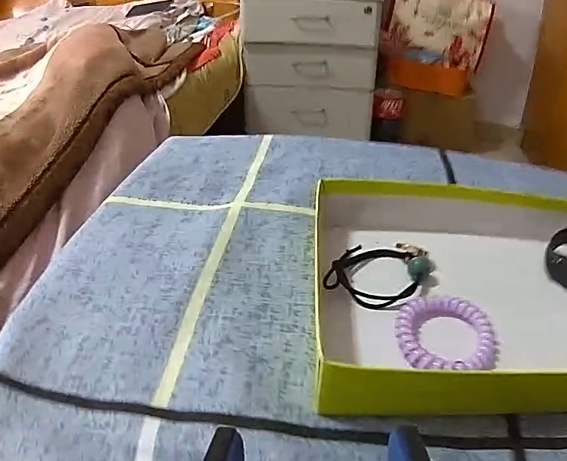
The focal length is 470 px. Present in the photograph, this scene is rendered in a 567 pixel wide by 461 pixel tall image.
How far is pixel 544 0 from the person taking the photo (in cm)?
140.6

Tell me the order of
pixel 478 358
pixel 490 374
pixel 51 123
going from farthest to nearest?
pixel 51 123 > pixel 478 358 > pixel 490 374

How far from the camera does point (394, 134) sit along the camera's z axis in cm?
155.4

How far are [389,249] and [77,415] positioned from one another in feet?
0.634

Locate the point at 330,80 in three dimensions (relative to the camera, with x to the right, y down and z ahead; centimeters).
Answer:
(13.1, -44.5, 132.3)

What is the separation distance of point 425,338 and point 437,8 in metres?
1.511

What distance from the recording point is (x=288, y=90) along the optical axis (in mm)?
1357

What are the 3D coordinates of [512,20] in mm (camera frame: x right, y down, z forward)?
(834, -838, 1495)

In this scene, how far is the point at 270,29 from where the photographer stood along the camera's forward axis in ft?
4.091

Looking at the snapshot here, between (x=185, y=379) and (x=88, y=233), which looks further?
(x=88, y=233)

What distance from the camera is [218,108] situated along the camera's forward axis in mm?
1233

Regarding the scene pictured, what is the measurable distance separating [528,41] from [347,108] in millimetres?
842

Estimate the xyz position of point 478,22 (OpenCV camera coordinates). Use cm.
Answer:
(64.0, -74.5, 139.6)

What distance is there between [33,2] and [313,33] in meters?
1.304

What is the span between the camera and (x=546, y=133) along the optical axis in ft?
4.603

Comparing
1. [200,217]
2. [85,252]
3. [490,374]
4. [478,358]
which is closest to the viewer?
[490,374]

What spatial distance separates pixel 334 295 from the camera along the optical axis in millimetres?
243

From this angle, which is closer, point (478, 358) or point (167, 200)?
point (478, 358)

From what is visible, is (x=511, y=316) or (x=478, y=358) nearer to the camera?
(x=478, y=358)

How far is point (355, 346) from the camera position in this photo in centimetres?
21.5

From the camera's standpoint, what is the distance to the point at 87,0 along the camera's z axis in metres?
1.606

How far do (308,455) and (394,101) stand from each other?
1.461 m

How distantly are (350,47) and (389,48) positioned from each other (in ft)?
1.041
